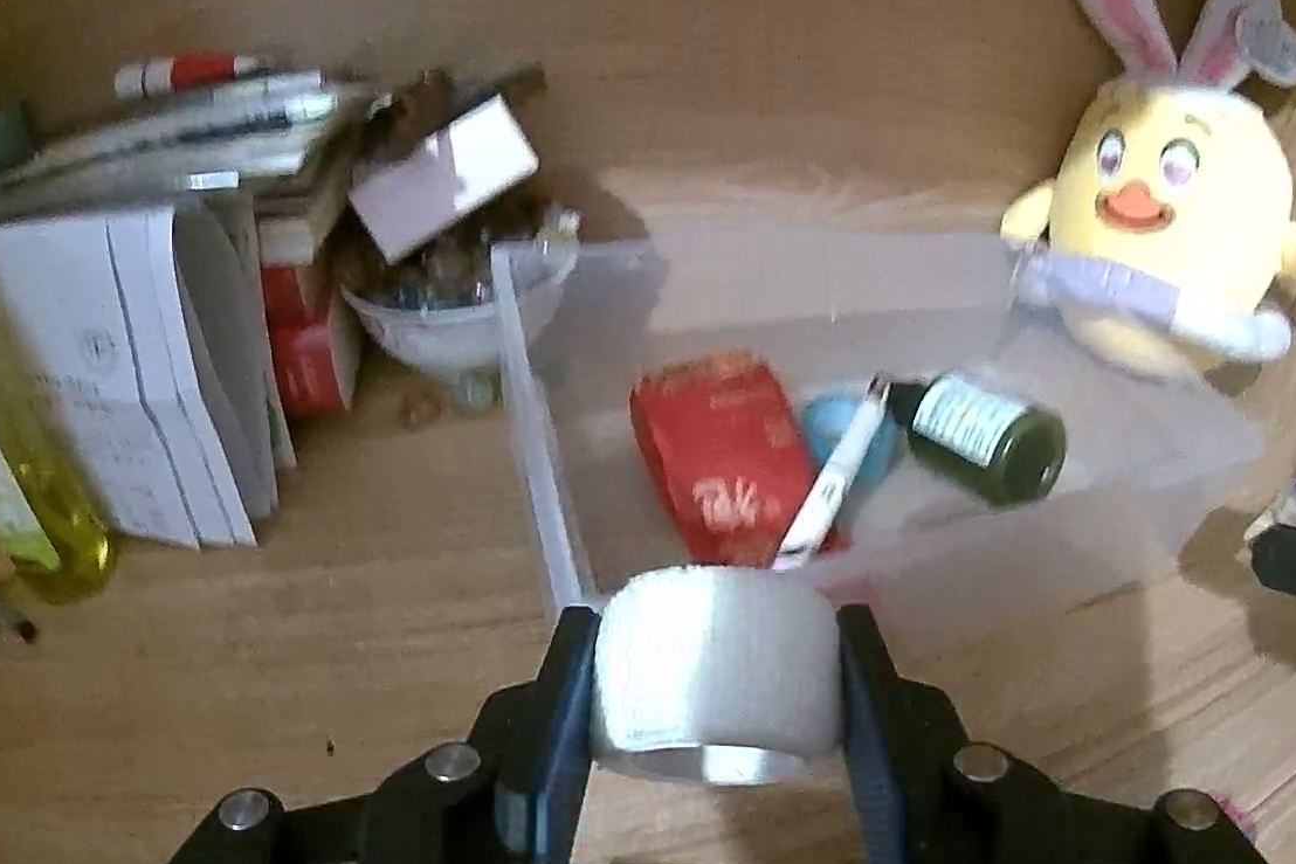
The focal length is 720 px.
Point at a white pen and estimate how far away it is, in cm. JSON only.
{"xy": [829, 486], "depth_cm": 24.1}
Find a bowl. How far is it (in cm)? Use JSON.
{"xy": [439, 320], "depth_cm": 25.7}
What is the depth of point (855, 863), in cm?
17.2
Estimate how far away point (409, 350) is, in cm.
27.4
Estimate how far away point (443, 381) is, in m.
0.30
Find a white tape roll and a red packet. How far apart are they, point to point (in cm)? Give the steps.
White tape roll: pixel (714, 683), depth: about 9.2 cm
Red packet: pixel (721, 462), depth: about 25.4 cm
Gap across the image: about 2.6 cm
Depth gap = 25.4 - 9.2 = 16.2 cm
Total distance = sqrt(gap across the image^2 + depth gap^2) = sqrt(2.6^2 + 16.2^2) = 16.4 cm
